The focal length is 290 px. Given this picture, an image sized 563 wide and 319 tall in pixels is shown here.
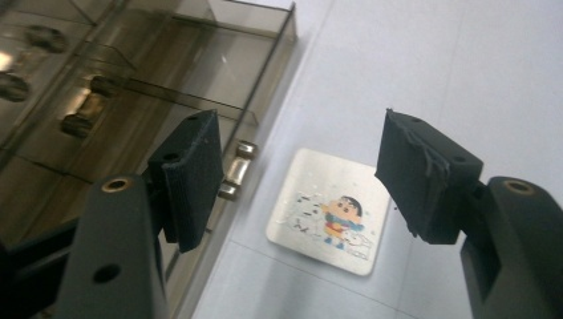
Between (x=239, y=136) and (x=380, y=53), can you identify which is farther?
(x=380, y=53)

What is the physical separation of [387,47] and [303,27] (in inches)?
2.49

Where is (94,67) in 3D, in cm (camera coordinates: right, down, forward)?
(-9.6, -4.8, 14.7)

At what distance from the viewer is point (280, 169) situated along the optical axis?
0.174m

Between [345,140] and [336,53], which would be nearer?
[345,140]

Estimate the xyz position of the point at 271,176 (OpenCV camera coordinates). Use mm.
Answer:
(-6, 10, 173)

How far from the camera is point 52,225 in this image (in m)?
0.152

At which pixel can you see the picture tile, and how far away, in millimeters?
(329, 219), 157 millimeters

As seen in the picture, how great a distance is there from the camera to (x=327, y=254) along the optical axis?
0.491 feet

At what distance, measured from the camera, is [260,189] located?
17.1cm

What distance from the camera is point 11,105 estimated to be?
11.9 cm

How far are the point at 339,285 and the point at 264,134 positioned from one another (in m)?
0.097

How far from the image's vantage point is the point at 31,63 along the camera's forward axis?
118mm

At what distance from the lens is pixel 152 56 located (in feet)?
0.594

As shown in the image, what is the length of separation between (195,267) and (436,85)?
0.590 ft

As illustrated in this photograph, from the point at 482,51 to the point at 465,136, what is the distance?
65mm

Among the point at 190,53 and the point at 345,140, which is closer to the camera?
the point at 345,140

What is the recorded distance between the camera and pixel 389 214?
154mm
